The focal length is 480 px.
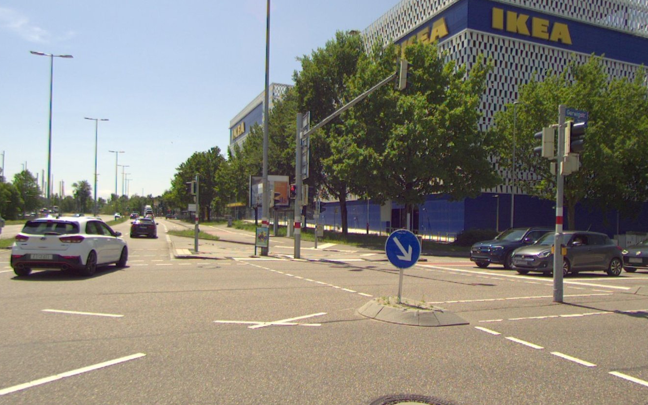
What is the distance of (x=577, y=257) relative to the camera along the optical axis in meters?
15.8

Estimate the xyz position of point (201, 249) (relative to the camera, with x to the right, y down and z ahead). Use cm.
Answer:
(-544, 201, 2122)

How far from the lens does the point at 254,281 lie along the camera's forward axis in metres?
10.9

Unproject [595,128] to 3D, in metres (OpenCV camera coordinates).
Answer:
(20.31, -5.31, 36.40)

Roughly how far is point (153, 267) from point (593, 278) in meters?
12.4

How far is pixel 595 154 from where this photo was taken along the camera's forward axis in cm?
3159

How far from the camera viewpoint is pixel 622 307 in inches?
326

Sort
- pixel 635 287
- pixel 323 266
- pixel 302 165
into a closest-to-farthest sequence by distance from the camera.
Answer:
pixel 635 287 < pixel 323 266 < pixel 302 165

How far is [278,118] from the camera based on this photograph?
55.8 meters

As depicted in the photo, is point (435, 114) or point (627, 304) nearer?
point (627, 304)

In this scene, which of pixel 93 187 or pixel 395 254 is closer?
pixel 395 254

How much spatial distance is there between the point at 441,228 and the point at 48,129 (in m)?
38.6

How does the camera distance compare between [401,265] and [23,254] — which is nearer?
[401,265]

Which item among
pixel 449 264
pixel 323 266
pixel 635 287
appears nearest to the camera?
pixel 635 287

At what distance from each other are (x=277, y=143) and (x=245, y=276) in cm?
4332

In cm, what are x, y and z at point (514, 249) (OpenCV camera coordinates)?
(635, 152, 1610)

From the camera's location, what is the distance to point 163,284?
10.2 metres

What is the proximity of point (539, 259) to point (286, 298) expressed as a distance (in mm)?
10155

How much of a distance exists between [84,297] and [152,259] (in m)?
8.62

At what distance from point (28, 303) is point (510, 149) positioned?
31964 mm

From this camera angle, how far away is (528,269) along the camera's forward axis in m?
16.7

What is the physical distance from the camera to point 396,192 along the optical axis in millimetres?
36523

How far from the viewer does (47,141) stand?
33.2 m
